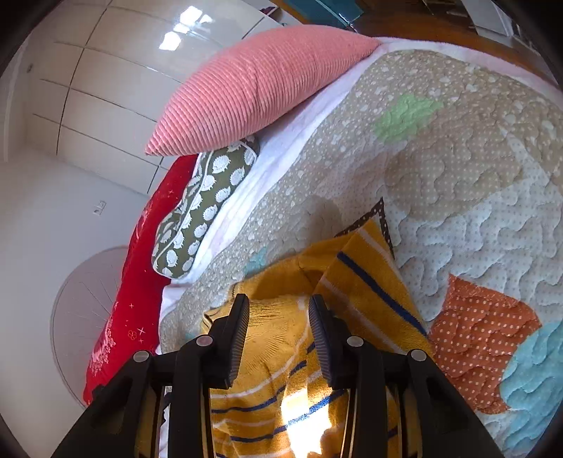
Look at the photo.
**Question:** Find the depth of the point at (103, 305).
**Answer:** 115.7 cm, roughly.

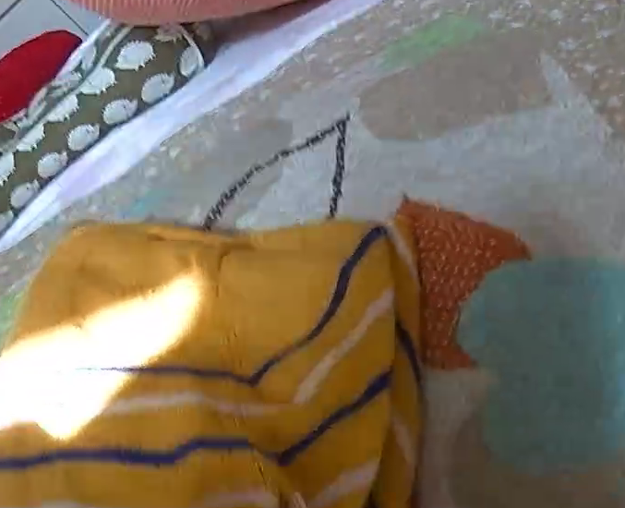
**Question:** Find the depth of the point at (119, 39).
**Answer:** 58.4 cm, roughly.

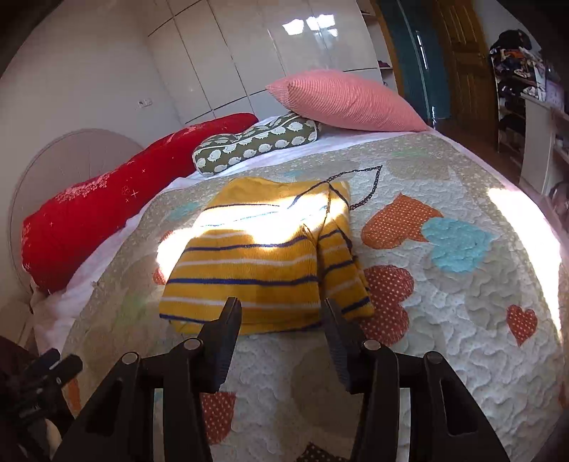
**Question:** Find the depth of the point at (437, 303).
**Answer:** 15.5 cm, roughly.

